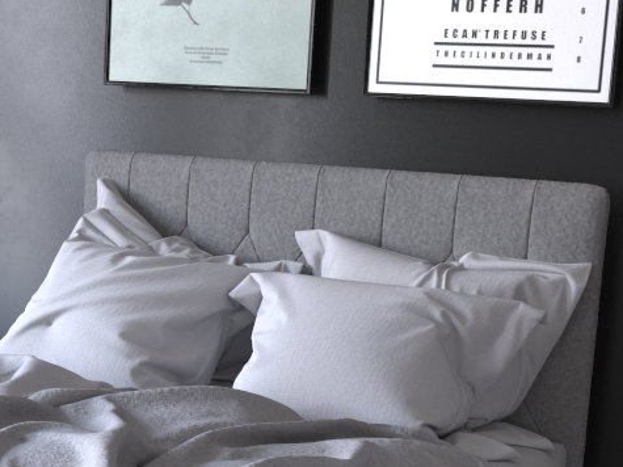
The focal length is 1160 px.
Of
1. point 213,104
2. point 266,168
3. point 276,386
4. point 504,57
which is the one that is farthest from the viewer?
point 213,104

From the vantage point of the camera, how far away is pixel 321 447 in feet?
7.93

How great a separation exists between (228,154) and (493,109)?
0.93 metres

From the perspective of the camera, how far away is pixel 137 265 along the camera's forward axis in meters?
3.40

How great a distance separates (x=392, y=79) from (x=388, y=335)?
3.32 feet

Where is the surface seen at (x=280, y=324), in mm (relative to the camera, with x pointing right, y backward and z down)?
(-82, -3043, 238)

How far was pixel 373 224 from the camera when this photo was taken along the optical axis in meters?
3.52

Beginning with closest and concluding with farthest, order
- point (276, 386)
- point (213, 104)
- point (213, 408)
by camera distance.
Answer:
point (213, 408)
point (276, 386)
point (213, 104)

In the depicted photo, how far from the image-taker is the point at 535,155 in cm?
347

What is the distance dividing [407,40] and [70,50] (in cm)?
130

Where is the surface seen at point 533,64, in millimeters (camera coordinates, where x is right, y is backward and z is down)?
(647, -3419, -490)

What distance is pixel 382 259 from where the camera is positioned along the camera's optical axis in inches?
131

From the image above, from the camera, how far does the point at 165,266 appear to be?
134 inches

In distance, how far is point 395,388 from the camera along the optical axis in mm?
2832

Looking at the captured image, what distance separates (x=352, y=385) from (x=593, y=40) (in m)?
1.26

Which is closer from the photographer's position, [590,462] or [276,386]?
[276,386]

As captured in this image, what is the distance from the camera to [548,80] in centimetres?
340

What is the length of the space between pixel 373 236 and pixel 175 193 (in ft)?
2.35

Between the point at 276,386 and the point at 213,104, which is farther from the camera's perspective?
the point at 213,104

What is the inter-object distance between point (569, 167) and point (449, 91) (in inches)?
17.0

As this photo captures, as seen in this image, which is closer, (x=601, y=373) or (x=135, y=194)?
(x=601, y=373)

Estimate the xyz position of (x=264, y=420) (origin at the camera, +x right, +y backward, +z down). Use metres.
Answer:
(-0.11, -2.66, 0.43)

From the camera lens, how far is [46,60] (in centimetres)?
429
